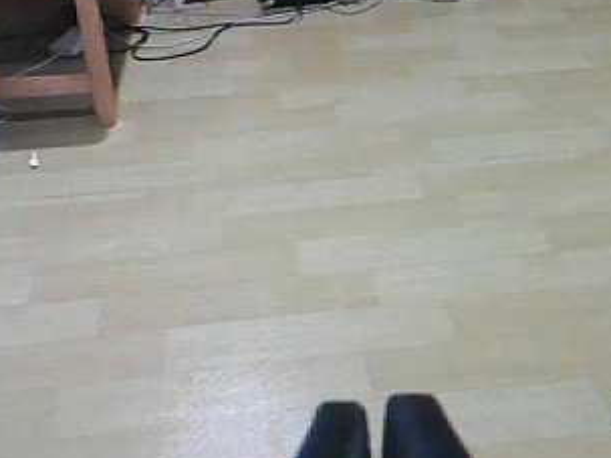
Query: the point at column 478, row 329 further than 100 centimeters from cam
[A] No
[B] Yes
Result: [B] Yes
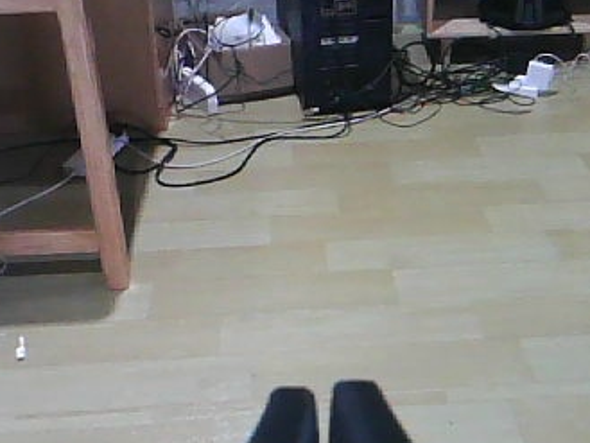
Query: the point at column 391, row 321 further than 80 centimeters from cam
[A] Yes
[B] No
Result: [A] Yes
